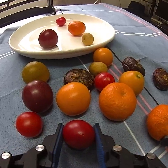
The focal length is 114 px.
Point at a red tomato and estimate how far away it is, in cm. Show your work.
Pixel: (78, 134)
Edges: (63, 137), (94, 131)
Span in the image = sqrt((94 - 63)**2 + (137 - 131)**2) = 32 px
Physical span ~ 2.9 cm
Distance = focal length * physical span / span in the image = 114 * 2.9 / 32 = 10.3 cm
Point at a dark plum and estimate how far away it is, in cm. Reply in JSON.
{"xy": [48, 38], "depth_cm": 19.3}
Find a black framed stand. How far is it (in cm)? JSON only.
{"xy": [19, 11], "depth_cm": 30.5}
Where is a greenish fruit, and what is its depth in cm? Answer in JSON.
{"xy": [35, 71], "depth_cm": 14.6}
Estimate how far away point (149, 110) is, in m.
0.14
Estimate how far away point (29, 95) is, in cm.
11.7
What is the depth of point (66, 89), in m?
0.12
